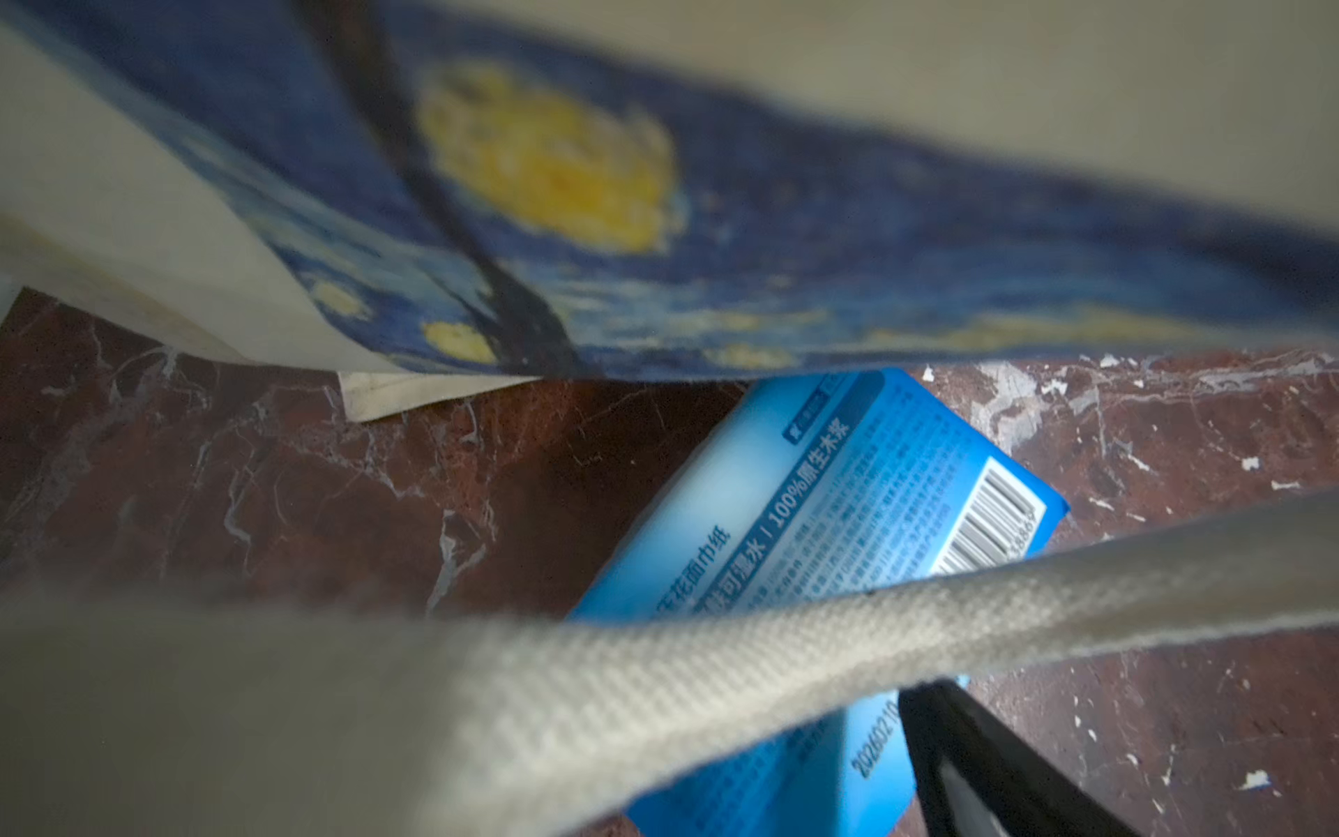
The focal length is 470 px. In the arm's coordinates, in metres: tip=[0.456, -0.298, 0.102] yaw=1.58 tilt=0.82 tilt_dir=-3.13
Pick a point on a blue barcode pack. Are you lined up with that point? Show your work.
Blue barcode pack: pixel (844, 489)
Spot straight below the gripper: (667, 645)
Offset right in the image ≈ 0.046 m
Offset up in the image ≈ 0.040 m
Image right, in the arm's axes = (cos(yaw), sin(yaw)) = (cos(1.58), sin(1.58)) = (-0.009, 1.000)
Image up, in the arm's axes = (-sin(yaw), cos(yaw)) = (-1.000, -0.009)
Move = offset right × image right + offset up × image up = 0.046 × (-0.009, 1.000) + 0.040 × (-1.000, -0.009) = (-0.040, 0.046) m
Goal = tip + move = (0.456, -0.298) + (-0.040, 0.046) = (0.416, -0.252) m
Distance to move = √((-0.040)² + 0.046²) = 0.061 m
Lined up (within 0.02 m)? 0.061 ≥ 0.02, so no
